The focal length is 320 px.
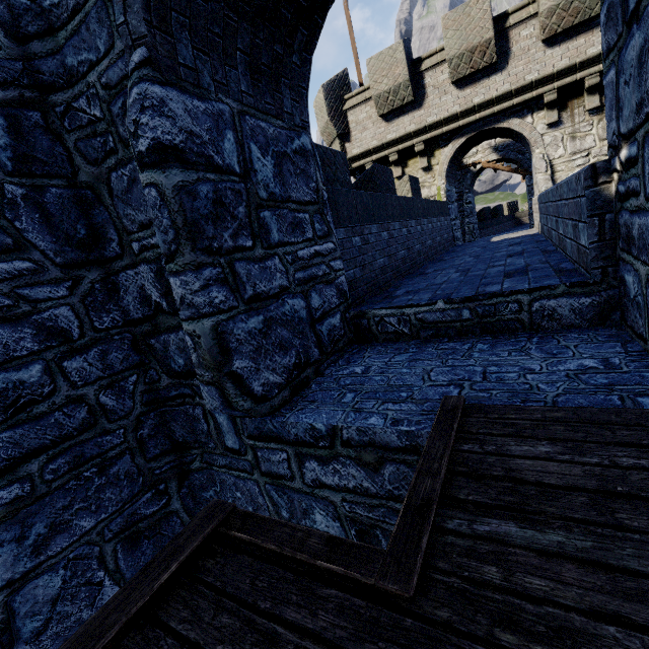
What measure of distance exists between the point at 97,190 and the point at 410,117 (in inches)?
467

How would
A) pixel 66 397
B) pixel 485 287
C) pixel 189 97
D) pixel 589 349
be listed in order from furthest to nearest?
pixel 485 287, pixel 66 397, pixel 589 349, pixel 189 97

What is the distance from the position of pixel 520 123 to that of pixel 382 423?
492 inches

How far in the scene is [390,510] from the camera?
8.43 feet

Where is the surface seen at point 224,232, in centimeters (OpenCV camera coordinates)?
(-83, -76, 269)

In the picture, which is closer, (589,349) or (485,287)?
(589,349)

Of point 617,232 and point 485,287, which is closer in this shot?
point 617,232

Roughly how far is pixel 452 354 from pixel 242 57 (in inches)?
137

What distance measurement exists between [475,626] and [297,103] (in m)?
4.57

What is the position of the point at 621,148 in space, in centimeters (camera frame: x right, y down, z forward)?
(226, -134, 247)

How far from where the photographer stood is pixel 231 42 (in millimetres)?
2855

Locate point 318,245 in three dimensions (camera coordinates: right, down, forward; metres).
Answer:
(-0.07, -0.96, 3.94)

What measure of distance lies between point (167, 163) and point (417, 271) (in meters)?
5.89

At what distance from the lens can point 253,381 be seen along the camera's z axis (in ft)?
9.20

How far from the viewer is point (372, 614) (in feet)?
3.84

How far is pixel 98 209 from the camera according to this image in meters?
3.16

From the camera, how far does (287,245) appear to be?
3.41m

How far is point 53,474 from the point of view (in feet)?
9.40

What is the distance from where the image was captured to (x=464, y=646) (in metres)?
1.02

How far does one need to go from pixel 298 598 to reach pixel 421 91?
14075mm

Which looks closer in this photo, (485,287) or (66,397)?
(66,397)

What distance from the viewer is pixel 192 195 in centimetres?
247

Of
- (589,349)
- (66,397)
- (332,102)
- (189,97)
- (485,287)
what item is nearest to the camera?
(189,97)
